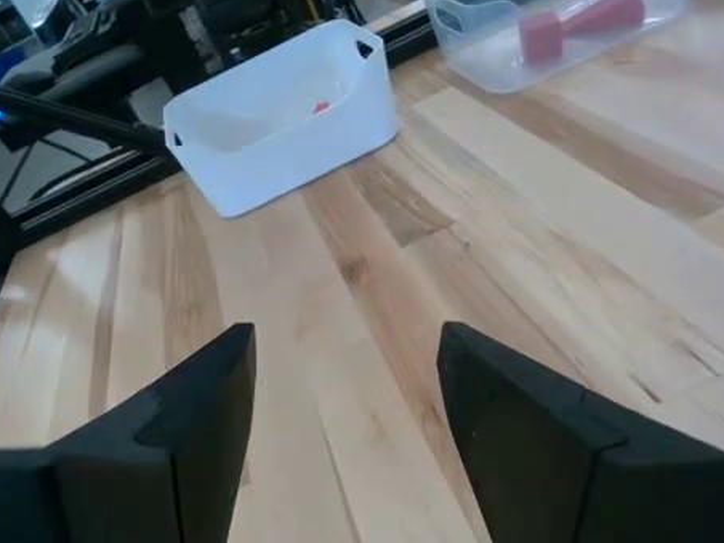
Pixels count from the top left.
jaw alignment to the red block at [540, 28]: Right 19 cm, up 9 cm.
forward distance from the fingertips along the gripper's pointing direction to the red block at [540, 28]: 36 cm.
